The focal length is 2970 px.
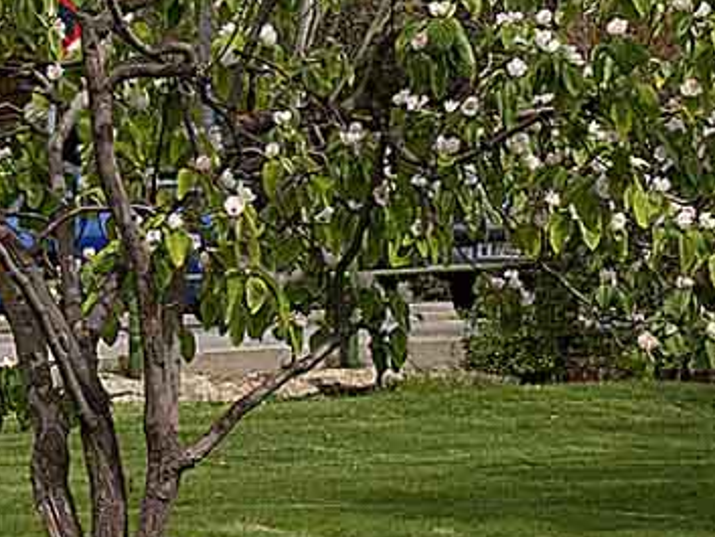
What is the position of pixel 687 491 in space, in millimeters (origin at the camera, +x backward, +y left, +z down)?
(-16881, -1859, 1257)

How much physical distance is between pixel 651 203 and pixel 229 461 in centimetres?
1106

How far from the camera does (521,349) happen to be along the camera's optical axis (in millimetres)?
22885

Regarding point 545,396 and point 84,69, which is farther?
point 545,396

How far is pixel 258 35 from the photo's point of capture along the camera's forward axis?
811 centimetres

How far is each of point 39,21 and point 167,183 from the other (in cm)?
137

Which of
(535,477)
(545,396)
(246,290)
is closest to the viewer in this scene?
(246,290)

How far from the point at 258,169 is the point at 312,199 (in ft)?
1.24

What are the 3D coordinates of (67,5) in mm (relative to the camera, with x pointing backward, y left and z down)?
(-7643, 748, -681)

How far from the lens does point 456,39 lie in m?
7.49

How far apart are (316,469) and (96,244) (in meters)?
4.77

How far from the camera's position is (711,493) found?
16.8 meters

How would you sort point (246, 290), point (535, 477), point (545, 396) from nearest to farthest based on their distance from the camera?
point (246, 290), point (535, 477), point (545, 396)

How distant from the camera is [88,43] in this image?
25.9 feet

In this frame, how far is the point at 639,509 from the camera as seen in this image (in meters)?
16.0

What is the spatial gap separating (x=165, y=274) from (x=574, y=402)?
46.7 ft

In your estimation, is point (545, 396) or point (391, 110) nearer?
point (391, 110)

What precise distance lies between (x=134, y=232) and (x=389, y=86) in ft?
2.87

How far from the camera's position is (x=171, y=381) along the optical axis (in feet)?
26.8

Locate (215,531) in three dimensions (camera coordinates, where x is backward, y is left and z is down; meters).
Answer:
(-14.79, 0.71, 1.31)

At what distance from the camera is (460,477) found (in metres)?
17.6

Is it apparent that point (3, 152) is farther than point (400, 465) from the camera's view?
No

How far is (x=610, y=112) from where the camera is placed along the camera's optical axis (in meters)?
7.62
